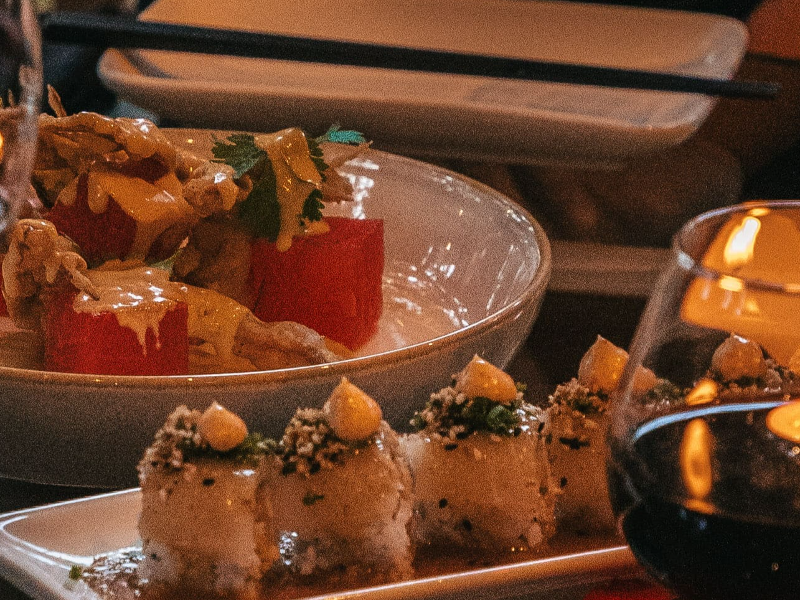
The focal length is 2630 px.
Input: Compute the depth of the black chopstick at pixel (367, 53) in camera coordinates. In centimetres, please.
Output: About 90.6 centimetres
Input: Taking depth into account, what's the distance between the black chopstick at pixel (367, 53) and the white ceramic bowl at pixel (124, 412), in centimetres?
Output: About 26.5 centimetres
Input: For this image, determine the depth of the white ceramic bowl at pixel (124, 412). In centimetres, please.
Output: About 68.1 centimetres
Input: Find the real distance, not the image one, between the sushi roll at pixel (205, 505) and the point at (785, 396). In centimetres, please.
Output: About 14.2 centimetres
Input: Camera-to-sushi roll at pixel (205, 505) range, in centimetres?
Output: About 62.5 centimetres
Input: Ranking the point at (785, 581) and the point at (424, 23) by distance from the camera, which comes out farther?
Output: The point at (424, 23)
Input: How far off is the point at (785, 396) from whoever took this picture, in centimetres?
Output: About 57.7 centimetres
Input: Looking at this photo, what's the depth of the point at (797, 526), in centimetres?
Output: About 55.4 centimetres
